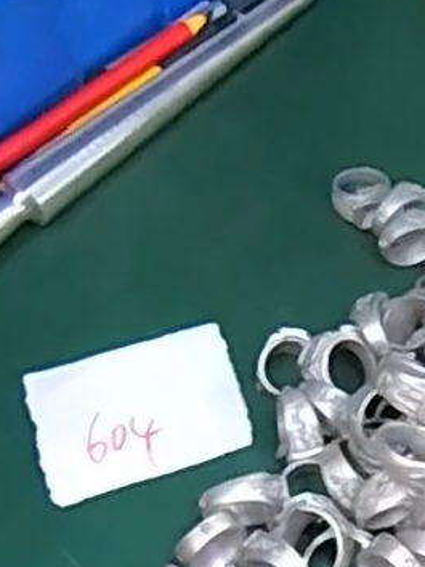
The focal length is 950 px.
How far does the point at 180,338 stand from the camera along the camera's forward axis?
0.37 meters

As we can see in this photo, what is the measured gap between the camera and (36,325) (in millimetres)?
382

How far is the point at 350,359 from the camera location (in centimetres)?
35.9

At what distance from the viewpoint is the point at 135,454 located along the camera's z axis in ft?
1.14

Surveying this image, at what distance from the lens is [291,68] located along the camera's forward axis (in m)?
0.46

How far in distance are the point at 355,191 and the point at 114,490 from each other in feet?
0.51

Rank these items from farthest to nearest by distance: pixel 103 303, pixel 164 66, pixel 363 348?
pixel 164 66 → pixel 103 303 → pixel 363 348

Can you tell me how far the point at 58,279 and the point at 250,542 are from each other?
14.2cm

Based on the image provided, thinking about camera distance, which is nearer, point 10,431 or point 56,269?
point 10,431

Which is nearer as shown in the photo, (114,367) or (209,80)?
(114,367)

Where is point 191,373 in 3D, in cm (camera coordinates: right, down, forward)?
(-0.8, 3.5, 36.5)

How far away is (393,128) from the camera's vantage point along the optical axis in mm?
456

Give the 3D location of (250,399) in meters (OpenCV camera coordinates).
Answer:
(0.015, 0.044, 0.360)

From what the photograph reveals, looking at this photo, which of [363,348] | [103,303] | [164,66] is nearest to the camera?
[363,348]

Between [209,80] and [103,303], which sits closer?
[103,303]

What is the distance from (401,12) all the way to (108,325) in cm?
22.4

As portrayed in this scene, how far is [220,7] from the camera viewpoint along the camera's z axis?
45.9 cm

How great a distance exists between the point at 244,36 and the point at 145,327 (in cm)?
15.3

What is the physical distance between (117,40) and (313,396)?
19.6 centimetres

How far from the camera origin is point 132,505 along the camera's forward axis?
33.5cm

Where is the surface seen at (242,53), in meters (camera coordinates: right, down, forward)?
(0.015, -0.104, 0.451)

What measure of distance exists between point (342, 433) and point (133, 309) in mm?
101

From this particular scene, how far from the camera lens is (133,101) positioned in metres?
0.42
